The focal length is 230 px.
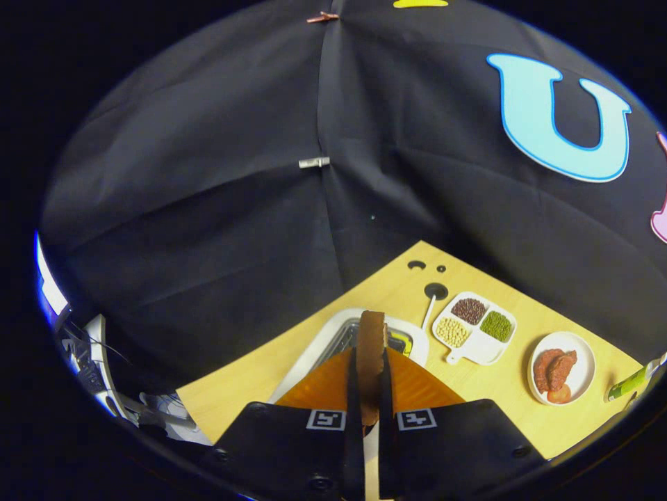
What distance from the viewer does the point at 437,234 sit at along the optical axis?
0.627 m

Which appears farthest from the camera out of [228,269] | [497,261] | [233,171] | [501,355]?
[228,269]

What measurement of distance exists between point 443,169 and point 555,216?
303 mm

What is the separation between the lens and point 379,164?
2.156 feet

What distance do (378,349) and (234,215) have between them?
0.621 m

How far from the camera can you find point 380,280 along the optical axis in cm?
51.3

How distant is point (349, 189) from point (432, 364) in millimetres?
662

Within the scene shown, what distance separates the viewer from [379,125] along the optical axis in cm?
56.9

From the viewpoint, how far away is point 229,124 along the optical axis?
0.474m

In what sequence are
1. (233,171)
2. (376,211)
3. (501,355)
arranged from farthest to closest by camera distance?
(376,211)
(233,171)
(501,355)

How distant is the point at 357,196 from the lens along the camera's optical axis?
2.542ft

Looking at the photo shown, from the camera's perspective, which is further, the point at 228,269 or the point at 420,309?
the point at 228,269

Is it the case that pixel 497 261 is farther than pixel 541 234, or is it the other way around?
pixel 497 261

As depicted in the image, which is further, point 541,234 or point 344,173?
point 344,173

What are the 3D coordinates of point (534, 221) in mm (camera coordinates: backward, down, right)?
(-346, -80, 426)

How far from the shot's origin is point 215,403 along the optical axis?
0.288m

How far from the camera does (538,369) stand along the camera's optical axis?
0.221 m

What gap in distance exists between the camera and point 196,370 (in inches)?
26.76

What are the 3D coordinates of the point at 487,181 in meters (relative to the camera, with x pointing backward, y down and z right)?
(-0.406, -0.185, 0.337)

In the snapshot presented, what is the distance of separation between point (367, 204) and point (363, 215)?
57 mm

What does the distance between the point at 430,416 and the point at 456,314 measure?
0.388 meters

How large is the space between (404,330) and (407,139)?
54.8 cm

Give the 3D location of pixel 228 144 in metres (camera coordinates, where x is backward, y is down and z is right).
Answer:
(-0.504, -0.324, -0.297)
